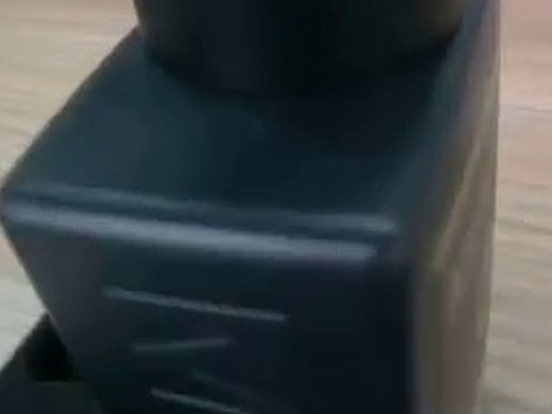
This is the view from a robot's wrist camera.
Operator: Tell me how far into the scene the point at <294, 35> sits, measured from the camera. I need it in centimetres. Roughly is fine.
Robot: That's 6 cm.
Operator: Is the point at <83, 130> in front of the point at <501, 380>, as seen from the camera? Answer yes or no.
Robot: yes
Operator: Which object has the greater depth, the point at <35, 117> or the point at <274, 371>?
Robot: The point at <35, 117> is farther.
